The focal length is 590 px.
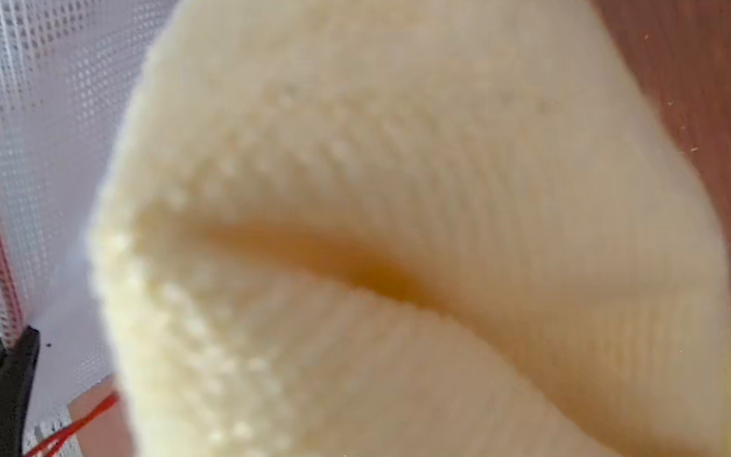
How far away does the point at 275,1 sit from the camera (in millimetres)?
53

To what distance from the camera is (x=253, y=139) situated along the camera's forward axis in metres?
0.051

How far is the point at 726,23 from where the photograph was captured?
0.173 m

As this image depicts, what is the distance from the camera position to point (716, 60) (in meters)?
0.177

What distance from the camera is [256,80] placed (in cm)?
5.2
